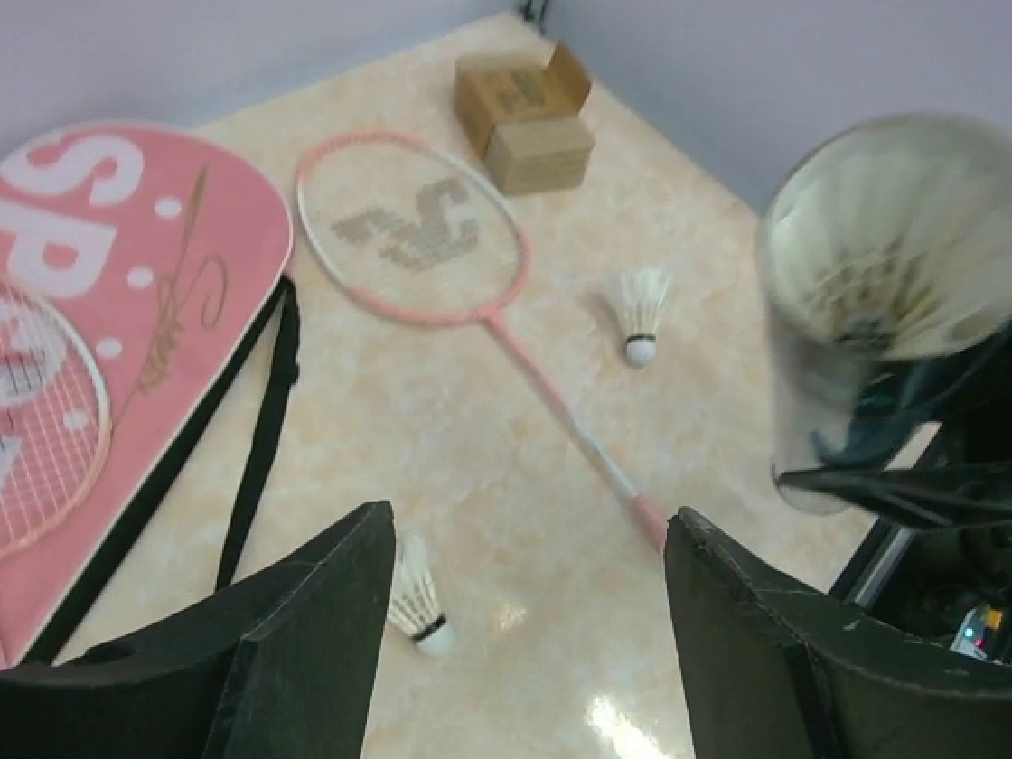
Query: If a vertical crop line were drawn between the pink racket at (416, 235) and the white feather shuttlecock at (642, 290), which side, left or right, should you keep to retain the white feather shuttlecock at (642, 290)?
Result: right
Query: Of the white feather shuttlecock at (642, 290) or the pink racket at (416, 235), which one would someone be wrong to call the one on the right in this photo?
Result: the pink racket
